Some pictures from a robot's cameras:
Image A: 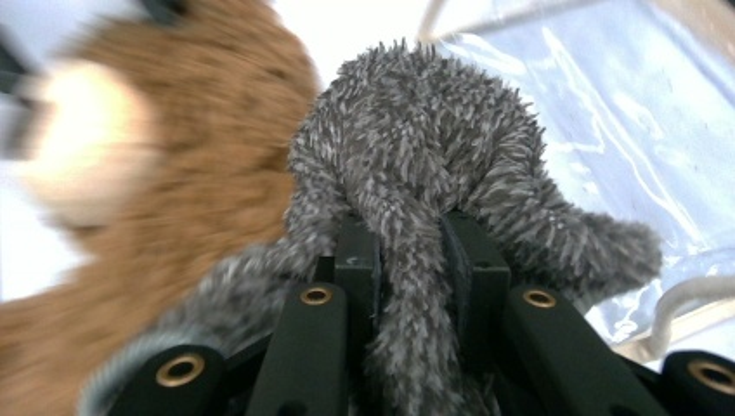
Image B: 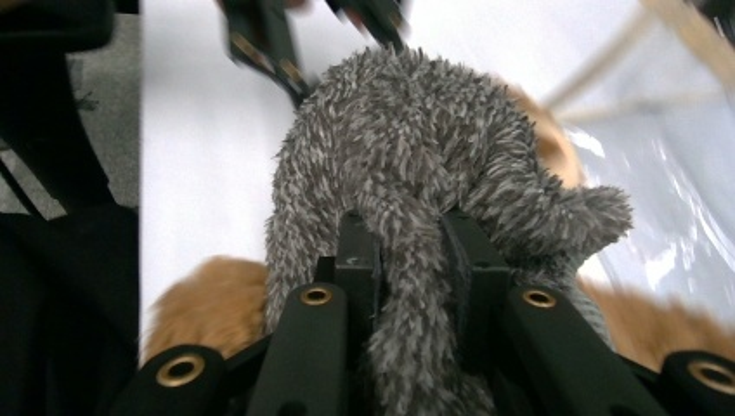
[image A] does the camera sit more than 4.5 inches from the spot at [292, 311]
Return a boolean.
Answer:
false
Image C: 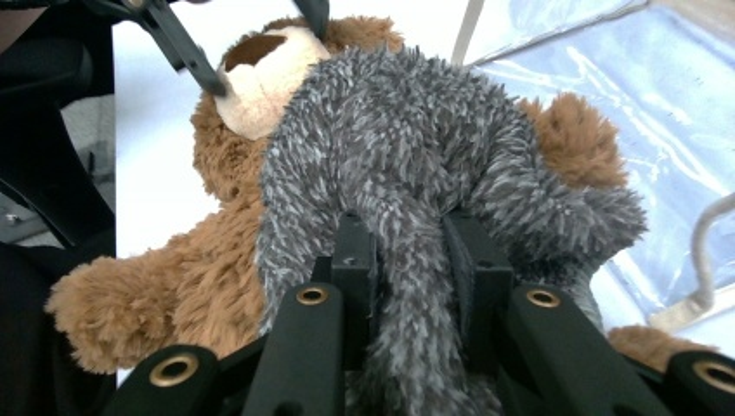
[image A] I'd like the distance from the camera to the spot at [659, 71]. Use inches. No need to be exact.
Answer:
11 inches
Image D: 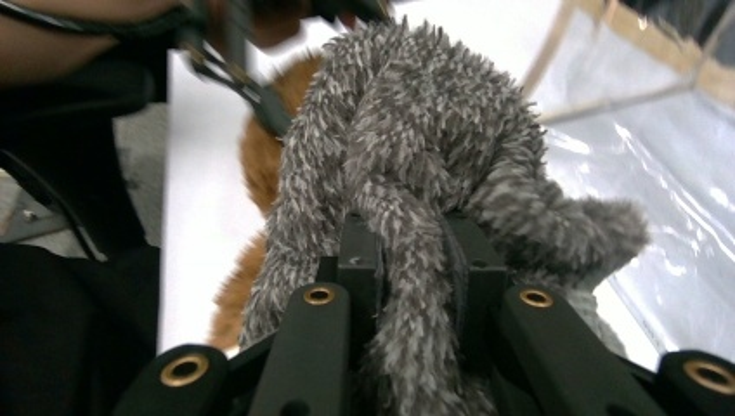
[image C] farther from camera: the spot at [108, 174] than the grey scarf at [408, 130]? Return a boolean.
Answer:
true
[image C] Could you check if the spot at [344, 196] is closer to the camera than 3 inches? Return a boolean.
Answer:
false
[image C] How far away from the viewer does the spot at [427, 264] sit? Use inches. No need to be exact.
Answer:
3 inches
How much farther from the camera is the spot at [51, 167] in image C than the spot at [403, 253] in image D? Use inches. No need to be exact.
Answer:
14 inches
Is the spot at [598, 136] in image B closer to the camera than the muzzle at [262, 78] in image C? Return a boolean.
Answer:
false
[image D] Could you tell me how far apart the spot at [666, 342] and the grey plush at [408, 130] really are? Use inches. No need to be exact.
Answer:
9 inches
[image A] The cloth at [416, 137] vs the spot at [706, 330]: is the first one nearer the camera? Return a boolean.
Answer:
true
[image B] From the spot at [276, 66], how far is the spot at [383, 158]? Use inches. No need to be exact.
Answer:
4 inches
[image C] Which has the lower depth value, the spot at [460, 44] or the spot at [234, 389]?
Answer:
the spot at [234, 389]
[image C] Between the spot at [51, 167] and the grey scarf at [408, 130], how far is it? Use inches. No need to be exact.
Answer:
19 inches
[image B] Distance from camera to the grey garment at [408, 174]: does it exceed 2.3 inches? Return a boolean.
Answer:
true
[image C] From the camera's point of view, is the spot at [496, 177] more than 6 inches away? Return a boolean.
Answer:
false
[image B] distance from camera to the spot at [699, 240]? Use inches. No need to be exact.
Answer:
10 inches
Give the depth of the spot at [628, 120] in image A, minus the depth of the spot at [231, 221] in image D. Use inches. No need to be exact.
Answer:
-2 inches
